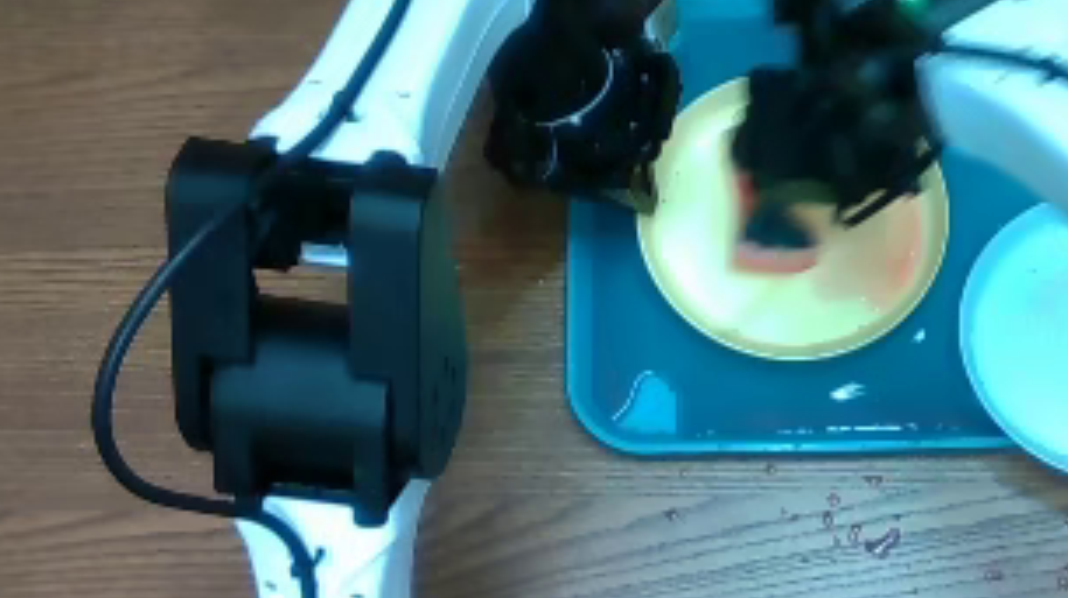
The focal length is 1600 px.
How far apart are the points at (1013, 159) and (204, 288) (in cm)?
31.5
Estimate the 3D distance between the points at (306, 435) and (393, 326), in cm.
5.7
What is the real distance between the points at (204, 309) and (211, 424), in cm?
4.5
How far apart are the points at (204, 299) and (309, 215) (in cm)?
4.8
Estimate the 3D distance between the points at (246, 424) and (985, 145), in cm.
31.2
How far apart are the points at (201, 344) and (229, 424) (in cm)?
3.2
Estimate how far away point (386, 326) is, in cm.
56.0
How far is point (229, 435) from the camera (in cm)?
58.3
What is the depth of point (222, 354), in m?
0.57
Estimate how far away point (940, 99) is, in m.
0.67
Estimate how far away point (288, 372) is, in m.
0.58
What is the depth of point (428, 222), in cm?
55.5
